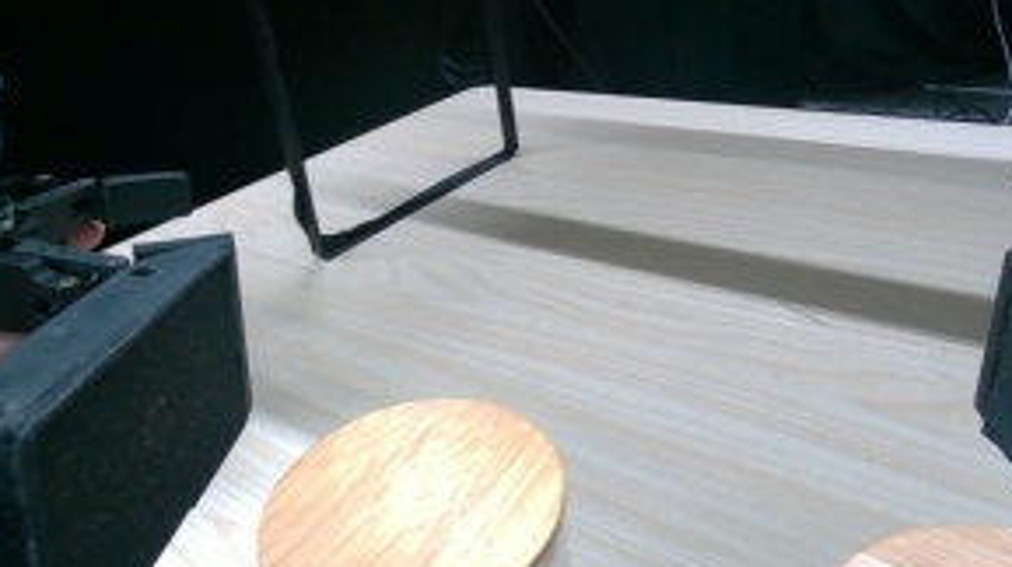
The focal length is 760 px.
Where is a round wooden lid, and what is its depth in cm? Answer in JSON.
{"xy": [411, 516], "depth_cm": 16.3}
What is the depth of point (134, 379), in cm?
6.8
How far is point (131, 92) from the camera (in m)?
1.166
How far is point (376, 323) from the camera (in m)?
0.406
